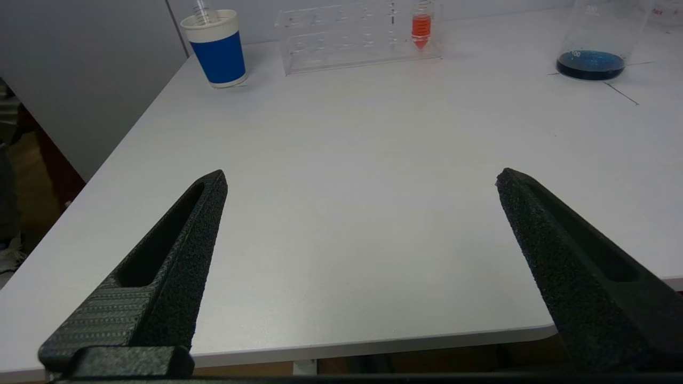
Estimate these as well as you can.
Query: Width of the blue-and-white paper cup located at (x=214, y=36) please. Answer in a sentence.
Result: Edge to edge, the blue-and-white paper cup located at (x=214, y=36) spans 6.5 cm.
